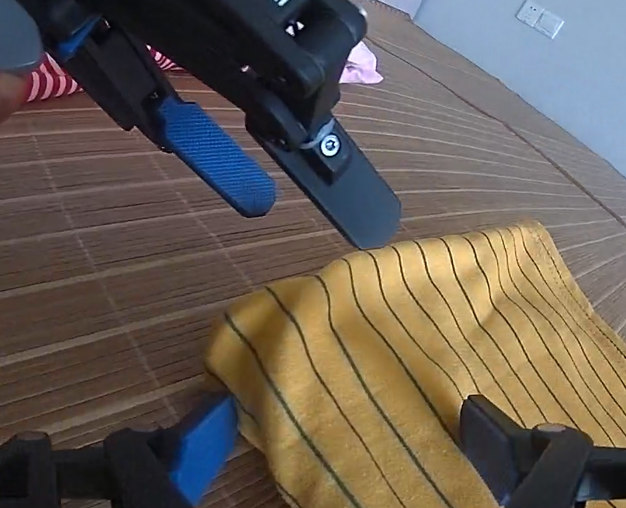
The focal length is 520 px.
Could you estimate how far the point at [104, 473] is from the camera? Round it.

0.08 meters

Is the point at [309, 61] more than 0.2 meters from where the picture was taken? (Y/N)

N

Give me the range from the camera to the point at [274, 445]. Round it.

0.15 meters

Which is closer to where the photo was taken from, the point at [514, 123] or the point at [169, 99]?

the point at [169, 99]

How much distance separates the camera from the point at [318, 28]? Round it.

0.09 meters

